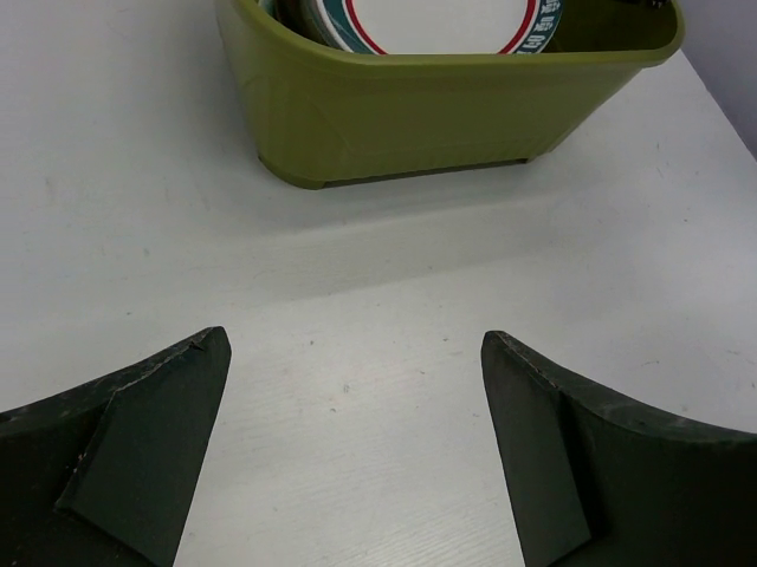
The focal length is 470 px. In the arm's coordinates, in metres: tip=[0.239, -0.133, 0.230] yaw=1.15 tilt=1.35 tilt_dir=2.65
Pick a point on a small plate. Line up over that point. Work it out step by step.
Small plate: pixel (358, 26)
Going straight down, the gripper lands at: (280, 437)
Error right in the picture: about 0.023 m
Error up in the picture: about 0.304 m
Picture right, in the arm's axes = (cos(yaw), sin(yaw)) = (cos(1.15), sin(1.15)) = (0.408, 0.913)
Picture up, in the arm's axes = (-sin(yaw), cos(yaw)) = (-0.913, 0.408)
Move = error right * picture right + error up * picture up = 0.023 * (0.408, 0.913) + 0.304 * (-0.913, 0.408) = (-0.268, 0.145) m
Target = tip + move = (0.239, -0.133) + (-0.268, 0.145) = (-0.029, 0.012) m
Distance to move = sqrt((-0.268)^2 + 0.145^2) = 0.305 m
Lined up before moving (within 0.02 m)? 0.305 >= 0.02, so no
